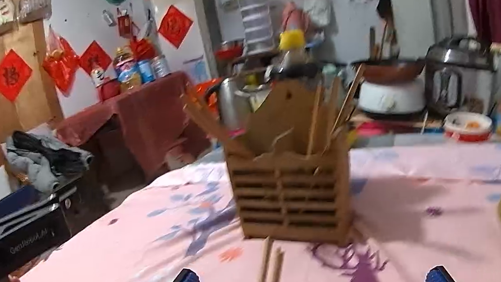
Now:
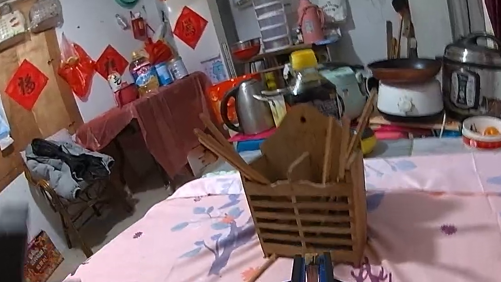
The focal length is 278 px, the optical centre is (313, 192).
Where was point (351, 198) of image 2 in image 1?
[337, 172]
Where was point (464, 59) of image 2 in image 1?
[446, 59]
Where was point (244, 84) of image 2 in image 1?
[226, 81]
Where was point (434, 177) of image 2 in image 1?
[418, 165]
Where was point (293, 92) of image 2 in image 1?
[280, 70]
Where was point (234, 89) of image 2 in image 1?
[216, 86]
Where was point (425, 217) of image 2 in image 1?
[411, 201]
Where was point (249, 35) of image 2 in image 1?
[233, 36]
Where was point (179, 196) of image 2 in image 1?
[156, 186]
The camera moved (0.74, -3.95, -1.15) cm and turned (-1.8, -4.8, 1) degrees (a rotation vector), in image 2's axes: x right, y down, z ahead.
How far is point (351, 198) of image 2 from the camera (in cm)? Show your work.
In image 1: (337, 172)
Lens distortion: small
With the camera's turn undone = (337, 172) rotated by (1.8, 4.8, -1) degrees = (360, 162)
Disparity in y = 162 - 198 = -36 px
Pixels from centre = 162 - 192 = -30 px
Depth = (focal length × move down - pixels from centre × move ahead) / disparity = (278 × (-3.95) - (-30) × (-1.15)) / (-36) = (-1098.1 - 34.5) / (-36) = -1132.6 / (-36) = 31.5 cm
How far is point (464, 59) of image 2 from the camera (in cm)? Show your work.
In image 1: (446, 59)
Lens distortion: too large to triangulate
Depth by eye ≈ 69.3 cm
